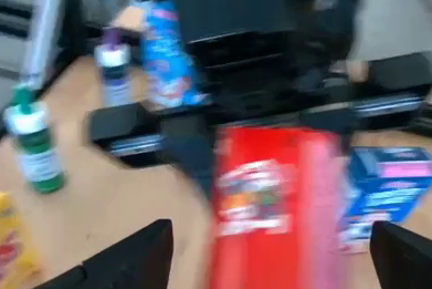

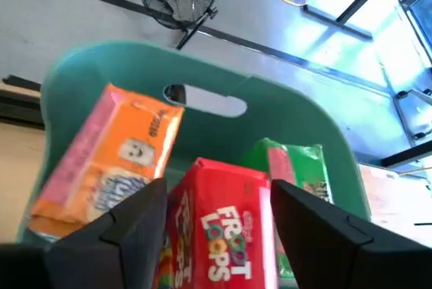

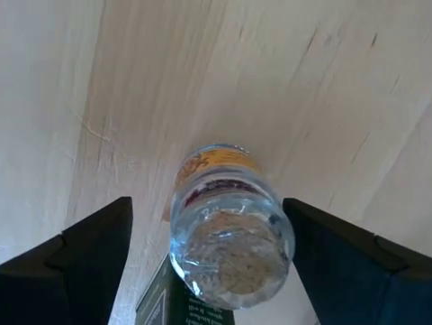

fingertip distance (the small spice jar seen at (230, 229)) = 2.9 centimetres
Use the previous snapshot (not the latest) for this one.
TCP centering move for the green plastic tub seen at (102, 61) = 6.2 centimetres to the left / 4.9 centimetres up
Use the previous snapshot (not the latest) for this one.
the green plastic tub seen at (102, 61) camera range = 14.2 centimetres
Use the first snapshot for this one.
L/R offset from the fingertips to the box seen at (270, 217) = 0.2 centimetres to the left
